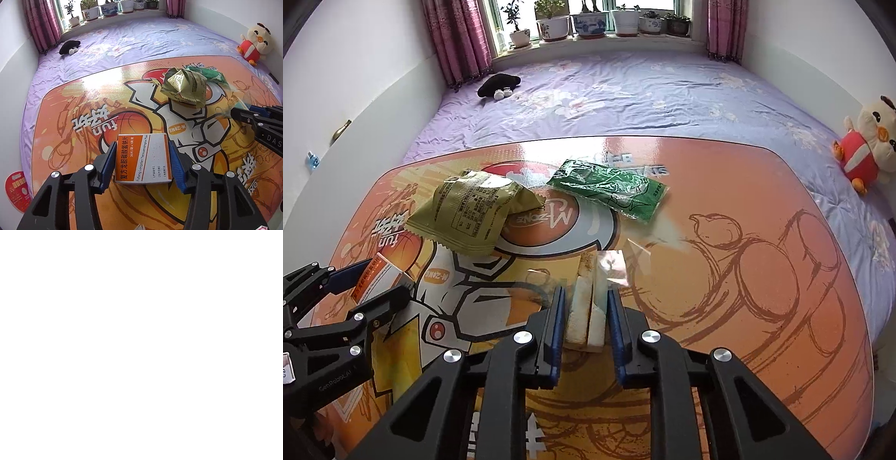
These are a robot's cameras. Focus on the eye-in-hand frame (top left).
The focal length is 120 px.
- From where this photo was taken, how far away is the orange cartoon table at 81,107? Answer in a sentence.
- Judging by eye, the orange cartoon table at 81,107 is 6.5 inches from the camera.
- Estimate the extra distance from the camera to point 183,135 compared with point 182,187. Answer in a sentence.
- Seen from the camera, point 183,135 lies further off than point 182,187 by about 2.7 inches.
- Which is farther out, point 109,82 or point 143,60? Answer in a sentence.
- Between point 109,82 and point 143,60, the more distant from the lens is point 143,60.
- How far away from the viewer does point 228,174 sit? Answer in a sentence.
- Judging by eye, point 228,174 is 2.4 inches from the camera.
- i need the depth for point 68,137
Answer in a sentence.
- Point 68,137 lies at roughly 5.3 inches from the camera.
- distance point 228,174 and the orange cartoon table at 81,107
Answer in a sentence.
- The 3D distance between point 228,174 and the orange cartoon table at 81,107 comes to 7.6 inches.
